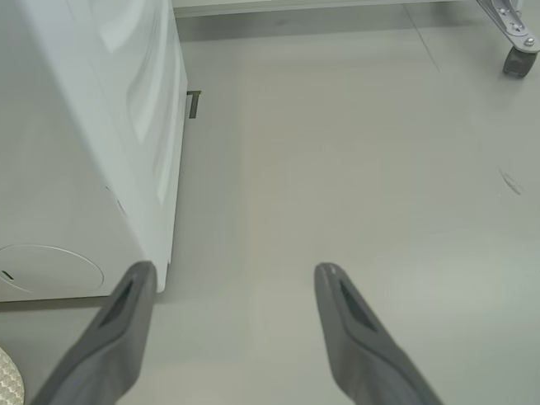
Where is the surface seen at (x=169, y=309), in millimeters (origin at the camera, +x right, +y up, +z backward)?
(-114, -122, -443)

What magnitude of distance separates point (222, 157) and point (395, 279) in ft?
0.979

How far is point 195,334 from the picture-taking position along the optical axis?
1.394ft

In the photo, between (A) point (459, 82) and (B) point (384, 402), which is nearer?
(B) point (384, 402)

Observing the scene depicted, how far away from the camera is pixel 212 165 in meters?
0.604

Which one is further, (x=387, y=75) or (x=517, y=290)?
(x=387, y=75)

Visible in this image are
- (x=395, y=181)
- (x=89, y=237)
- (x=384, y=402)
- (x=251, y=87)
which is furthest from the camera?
(x=251, y=87)

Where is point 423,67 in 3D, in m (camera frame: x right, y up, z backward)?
(0.267, 0.236, -0.768)

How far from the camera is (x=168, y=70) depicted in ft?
1.752

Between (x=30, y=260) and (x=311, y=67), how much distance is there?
1.950 feet

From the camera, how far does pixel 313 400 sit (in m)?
0.382

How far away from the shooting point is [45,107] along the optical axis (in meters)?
0.240

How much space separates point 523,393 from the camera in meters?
0.393

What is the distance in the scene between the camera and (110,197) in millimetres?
307

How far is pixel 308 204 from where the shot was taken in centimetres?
55.4

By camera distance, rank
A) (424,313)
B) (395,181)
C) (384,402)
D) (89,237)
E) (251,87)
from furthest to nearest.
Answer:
(251,87), (395,181), (424,313), (89,237), (384,402)

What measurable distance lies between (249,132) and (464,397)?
1.479 feet

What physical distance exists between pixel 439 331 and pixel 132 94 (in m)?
0.387

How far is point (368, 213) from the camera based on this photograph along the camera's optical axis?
54.4 centimetres

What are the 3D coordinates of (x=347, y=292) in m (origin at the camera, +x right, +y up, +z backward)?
(0.017, -0.020, -0.092)

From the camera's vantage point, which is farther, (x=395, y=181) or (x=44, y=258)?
(x=395, y=181)

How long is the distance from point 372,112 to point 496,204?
0.767 ft

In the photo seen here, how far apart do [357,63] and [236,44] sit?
0.790ft
